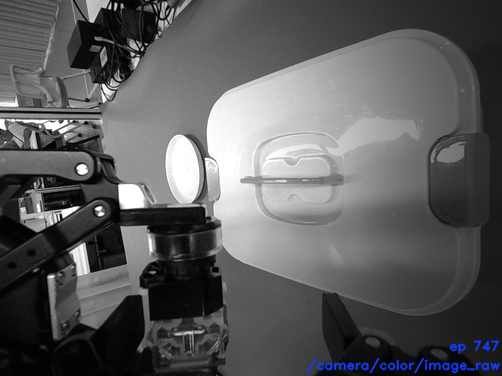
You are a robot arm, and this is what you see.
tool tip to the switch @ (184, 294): 3.2 cm.
